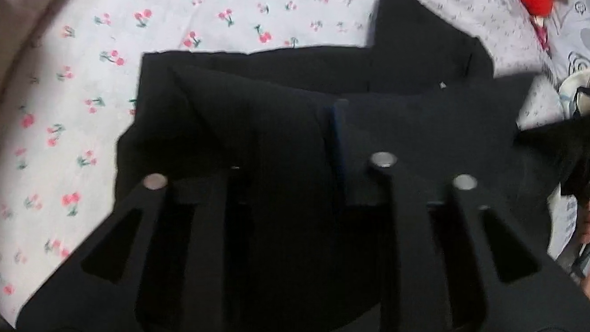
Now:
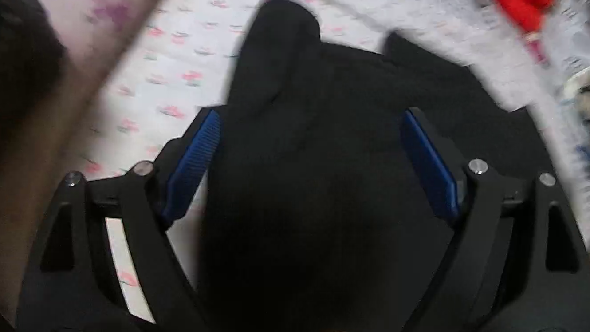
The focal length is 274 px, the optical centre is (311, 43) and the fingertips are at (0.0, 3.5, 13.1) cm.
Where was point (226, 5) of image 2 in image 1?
out of view
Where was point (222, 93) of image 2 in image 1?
[174, 37]
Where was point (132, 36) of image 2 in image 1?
out of view
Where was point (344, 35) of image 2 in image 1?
out of view
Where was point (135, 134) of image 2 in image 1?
[72, 83]
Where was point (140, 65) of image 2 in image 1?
[88, 1]
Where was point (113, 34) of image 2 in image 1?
out of view
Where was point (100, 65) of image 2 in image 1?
[41, 1]
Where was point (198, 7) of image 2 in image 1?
out of view
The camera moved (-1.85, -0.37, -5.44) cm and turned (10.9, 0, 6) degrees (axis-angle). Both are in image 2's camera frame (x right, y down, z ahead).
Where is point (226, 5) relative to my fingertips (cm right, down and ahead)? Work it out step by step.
In image 1: out of view, so can't triangulate
Depth ~ 31.4 cm
Right of the camera ~ -10.1 cm
Down from the camera ~ -4.5 cm
Offset = (right, down, depth) - fingertips = (-10.1, -4.5, 31.4) - (0.0, 3.5, 13.1) = (-10.1, -8.0, 18.3) cm
Is that point where the fingertips would close? no
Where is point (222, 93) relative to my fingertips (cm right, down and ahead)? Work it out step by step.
In image 1: (174, 37)
Lens distortion: too large to triangulate
Depth ~ 23.9 cm
Right of the camera ~ -8.2 cm
Down from the camera ~ 4.6 cm
Offset = (right, down, depth) - fingertips = (-8.2, 4.6, 23.9) - (0.0, 3.5, 13.1) = (-8.2, 1.1, 10.8) cm
Is that point where the fingertips would close? no
